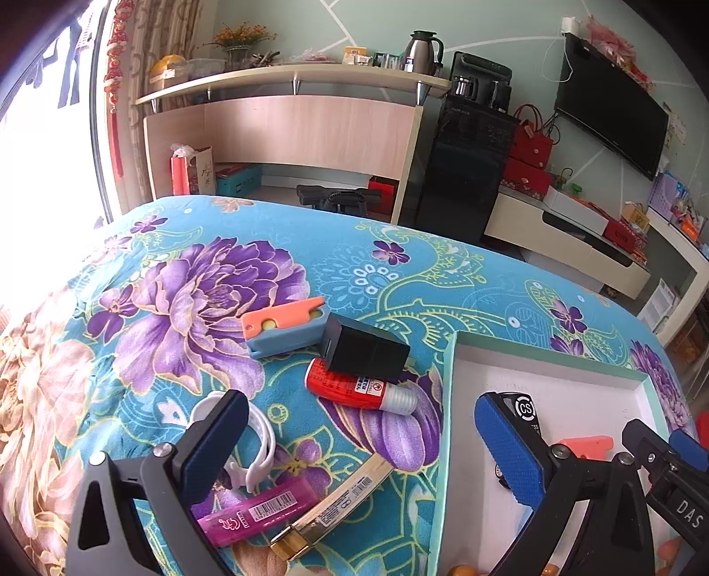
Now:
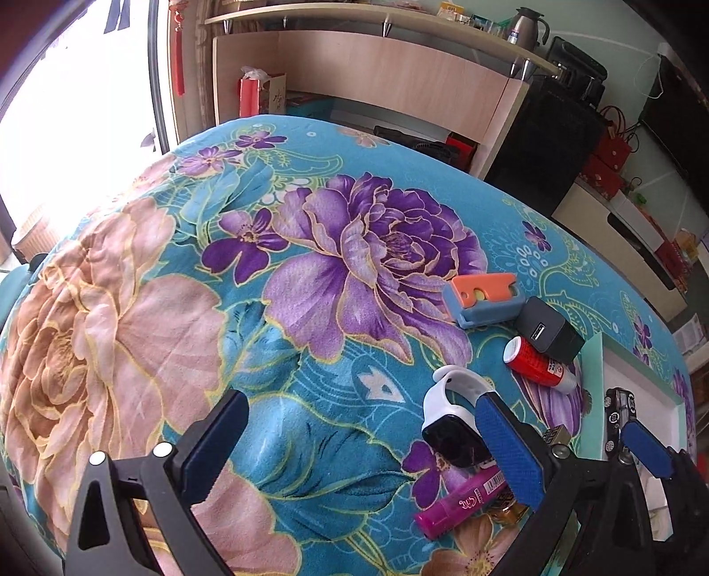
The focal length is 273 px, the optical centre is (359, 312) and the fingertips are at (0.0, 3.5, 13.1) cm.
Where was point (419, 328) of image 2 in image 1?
[214, 364]
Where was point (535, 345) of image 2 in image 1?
[324, 364]
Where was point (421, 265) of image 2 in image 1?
[234, 309]
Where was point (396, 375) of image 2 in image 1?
[185, 404]
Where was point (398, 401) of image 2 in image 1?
[183, 425]
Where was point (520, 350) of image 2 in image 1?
[310, 372]
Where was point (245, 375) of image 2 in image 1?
[96, 405]
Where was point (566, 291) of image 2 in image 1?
[422, 299]
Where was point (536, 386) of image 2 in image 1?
[356, 410]
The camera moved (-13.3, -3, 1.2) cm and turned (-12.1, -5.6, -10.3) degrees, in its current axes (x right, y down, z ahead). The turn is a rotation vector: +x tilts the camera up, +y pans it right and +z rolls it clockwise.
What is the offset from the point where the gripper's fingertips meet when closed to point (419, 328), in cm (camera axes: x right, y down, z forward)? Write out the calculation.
Same point in image 1: (214, 364)
Lens distortion: too large to triangulate
Estimated depth ≈ 18.1 cm
Right of the camera = (x - centre x) * depth / focal length = (419 - 359) * 18.1 / 273 = 4.0 cm
Down from the camera = (y - centre y) * depth / focal length = (328 - 312) * 18.1 / 273 = 1.1 cm
From the fingertips = (right, down, depth) - fingertips = (4.0, 1.1, 18.1) - (0.0, 3.5, 13.1) = (4.0, -2.4, 5.0) cm
If I closed now, would that point be between the fingertips? no
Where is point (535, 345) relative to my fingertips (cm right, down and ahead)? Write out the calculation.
Same point in image 1: (324, 364)
Lens distortion: too large to triangulate
Estimated depth ≈ 16.4 cm
Right of the camera ≈ 12.5 cm
Down from the camera ≈ 2.3 cm
From the fingertips = (right, down, depth) - fingertips = (12.5, 2.3, 16.4) - (0.0, 3.5, 13.1) = (12.5, -1.2, 3.3) cm
If I closed now, would that point be between the fingertips? no
